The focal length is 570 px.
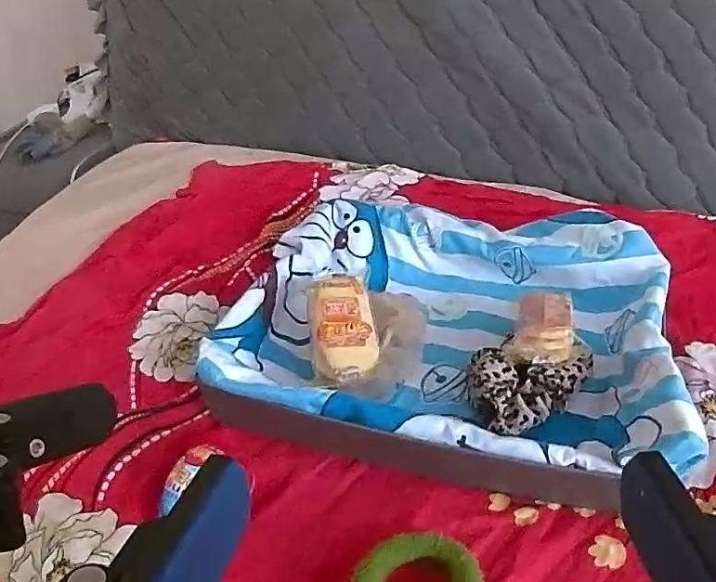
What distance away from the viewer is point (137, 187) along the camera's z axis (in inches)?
24.48

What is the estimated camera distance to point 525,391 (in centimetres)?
30.5

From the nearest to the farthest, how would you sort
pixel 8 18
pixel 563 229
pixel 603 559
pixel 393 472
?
pixel 603 559, pixel 393 472, pixel 563 229, pixel 8 18

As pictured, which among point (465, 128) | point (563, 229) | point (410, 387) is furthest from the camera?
point (465, 128)

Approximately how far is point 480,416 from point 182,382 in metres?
0.201

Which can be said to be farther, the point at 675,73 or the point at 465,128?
the point at 465,128

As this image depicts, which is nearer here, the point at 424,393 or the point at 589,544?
the point at 589,544

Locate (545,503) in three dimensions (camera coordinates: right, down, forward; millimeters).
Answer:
(98, 114, 278)

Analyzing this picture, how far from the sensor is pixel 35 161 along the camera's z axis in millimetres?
835

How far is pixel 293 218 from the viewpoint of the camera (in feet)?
1.676

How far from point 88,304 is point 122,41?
0.481 metres

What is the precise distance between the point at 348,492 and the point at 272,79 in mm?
520

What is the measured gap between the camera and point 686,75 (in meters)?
0.482

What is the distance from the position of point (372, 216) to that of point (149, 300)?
0.189 meters

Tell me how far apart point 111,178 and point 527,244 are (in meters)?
0.507

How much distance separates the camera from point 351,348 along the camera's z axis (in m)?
0.318

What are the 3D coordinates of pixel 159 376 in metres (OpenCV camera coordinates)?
(-0.140, 0.058, 0.381)

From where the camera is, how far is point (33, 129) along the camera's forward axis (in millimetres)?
888

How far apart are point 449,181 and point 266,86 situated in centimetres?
26.6

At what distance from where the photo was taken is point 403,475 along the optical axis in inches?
11.90

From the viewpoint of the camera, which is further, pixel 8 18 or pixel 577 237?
pixel 8 18

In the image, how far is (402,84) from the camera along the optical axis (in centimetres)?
60.2

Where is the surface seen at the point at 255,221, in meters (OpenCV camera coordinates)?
(-0.095, -0.064, 0.518)
